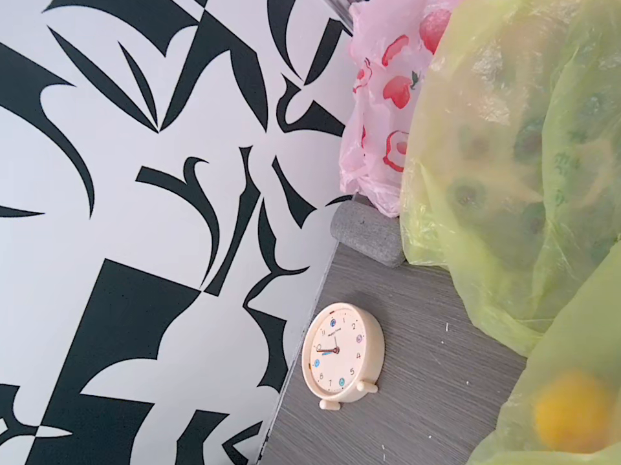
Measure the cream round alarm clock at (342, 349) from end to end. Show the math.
True size ~ 12.4 cm
Edges: (342, 303), (342, 402)
Size in pixels = 402 - 303 = 99 px
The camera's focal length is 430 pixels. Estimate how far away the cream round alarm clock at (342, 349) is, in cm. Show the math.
Distance from the camera = focal length * true size / size in pixels = 430 * 12.4 / 99 = 53.9 cm
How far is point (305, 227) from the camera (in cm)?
72.8
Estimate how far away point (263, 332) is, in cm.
71.4
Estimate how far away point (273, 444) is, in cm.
67.0
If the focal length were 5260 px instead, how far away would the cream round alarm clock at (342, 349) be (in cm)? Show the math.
Distance from the camera = focal length * true size / size in pixels = 5260 * 12.4 / 99 = 658.8 cm
